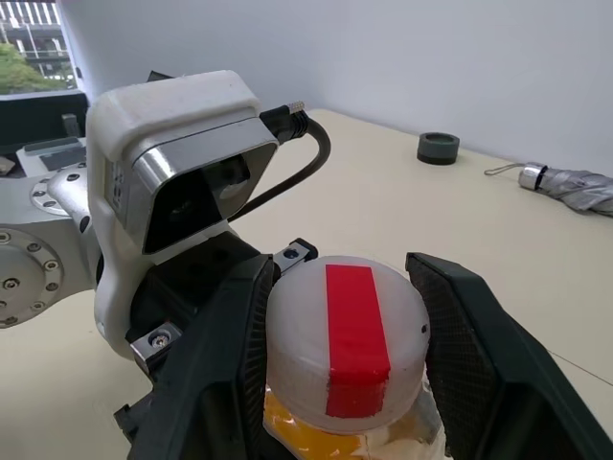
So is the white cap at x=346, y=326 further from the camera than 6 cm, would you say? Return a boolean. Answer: true
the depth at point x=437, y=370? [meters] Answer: 0.079 m
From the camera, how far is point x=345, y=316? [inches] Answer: 3.2 in
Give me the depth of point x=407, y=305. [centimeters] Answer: 8.4 cm
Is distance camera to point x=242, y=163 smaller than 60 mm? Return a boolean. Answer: false
